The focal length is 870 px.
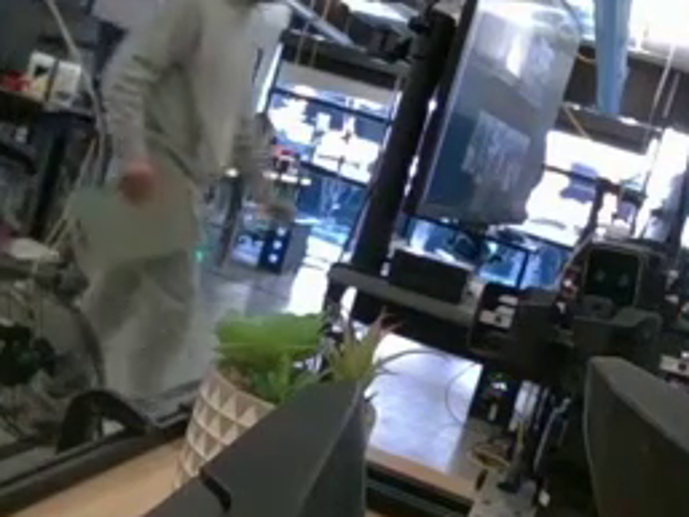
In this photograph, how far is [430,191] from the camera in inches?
48.04

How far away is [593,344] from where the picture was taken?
58.2cm

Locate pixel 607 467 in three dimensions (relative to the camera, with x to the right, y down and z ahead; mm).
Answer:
(29, 23, 96)

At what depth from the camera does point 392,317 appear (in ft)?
3.649

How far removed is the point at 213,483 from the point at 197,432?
1.811 ft

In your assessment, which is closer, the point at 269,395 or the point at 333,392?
the point at 333,392

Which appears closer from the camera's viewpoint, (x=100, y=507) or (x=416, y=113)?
(x=100, y=507)

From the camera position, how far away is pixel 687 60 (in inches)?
195.75

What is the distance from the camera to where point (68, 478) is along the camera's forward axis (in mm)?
673

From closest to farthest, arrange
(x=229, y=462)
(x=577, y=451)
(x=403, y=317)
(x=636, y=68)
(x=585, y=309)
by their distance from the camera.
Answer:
(x=229, y=462)
(x=585, y=309)
(x=577, y=451)
(x=403, y=317)
(x=636, y=68)

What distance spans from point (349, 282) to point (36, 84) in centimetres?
359.1

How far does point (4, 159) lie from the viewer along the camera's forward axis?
14.607ft

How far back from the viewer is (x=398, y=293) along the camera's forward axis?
112.5cm

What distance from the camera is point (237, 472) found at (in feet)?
0.250

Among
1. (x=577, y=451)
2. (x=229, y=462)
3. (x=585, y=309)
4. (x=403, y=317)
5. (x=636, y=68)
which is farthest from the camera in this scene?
(x=636, y=68)

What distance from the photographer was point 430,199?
1.229 meters

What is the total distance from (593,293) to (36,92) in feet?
13.514

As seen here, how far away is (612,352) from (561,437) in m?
0.194

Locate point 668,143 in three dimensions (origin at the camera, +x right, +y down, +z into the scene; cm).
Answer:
(189.2, -67.1, 494.6)

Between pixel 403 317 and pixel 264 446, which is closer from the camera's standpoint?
pixel 264 446

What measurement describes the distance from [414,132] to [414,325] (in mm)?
295

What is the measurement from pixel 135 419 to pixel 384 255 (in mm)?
522

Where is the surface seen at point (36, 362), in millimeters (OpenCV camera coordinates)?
(-882, 300, 2546)
